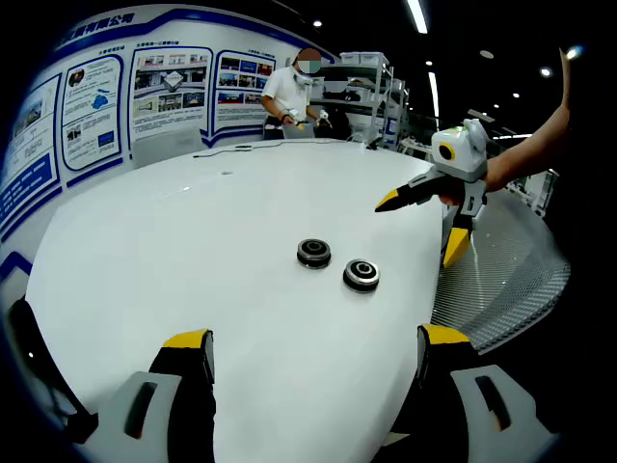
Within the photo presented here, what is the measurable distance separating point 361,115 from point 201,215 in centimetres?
283.7

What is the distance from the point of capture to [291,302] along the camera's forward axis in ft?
0.678

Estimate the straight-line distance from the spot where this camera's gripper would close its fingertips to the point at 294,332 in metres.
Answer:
0.071

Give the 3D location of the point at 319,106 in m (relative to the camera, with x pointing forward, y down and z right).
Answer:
(2.475, -1.843, 0.098)

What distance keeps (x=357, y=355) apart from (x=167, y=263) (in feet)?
0.846

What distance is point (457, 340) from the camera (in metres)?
0.075

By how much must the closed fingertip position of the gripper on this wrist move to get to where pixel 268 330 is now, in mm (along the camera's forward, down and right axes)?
(59, 29, -45)

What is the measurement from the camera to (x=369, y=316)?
19.7 centimetres

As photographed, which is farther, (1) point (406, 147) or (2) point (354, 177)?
(1) point (406, 147)

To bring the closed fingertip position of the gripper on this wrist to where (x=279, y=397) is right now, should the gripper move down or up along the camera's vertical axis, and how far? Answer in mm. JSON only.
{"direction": "down", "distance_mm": 66}

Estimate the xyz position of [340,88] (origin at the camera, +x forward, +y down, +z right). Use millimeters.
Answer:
(2179, -1975, 374)

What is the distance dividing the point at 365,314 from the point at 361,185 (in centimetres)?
44.6

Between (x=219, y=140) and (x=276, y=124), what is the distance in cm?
98.3

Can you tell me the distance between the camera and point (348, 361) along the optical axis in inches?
6.06

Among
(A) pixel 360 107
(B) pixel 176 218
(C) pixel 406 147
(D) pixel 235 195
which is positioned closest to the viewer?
(B) pixel 176 218

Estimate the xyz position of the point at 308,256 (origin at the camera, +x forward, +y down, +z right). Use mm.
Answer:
(247, 23, -4)

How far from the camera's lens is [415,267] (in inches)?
10.68

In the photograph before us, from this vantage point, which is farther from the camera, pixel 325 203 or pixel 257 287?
pixel 325 203

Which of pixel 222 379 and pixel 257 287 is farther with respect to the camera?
pixel 257 287

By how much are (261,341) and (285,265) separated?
0.110 meters

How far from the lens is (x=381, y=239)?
1.076ft

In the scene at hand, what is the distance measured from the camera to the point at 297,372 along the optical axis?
14.2 cm

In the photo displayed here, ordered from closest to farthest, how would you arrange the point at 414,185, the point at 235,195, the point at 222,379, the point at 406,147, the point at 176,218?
the point at 222,379 < the point at 414,185 < the point at 176,218 < the point at 235,195 < the point at 406,147

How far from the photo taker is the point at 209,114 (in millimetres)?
1813

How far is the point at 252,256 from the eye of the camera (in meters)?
0.264

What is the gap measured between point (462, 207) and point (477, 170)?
0.191 feet

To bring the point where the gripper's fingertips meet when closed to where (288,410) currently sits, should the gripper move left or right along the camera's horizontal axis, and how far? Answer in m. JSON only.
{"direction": "left", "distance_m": 0.022}
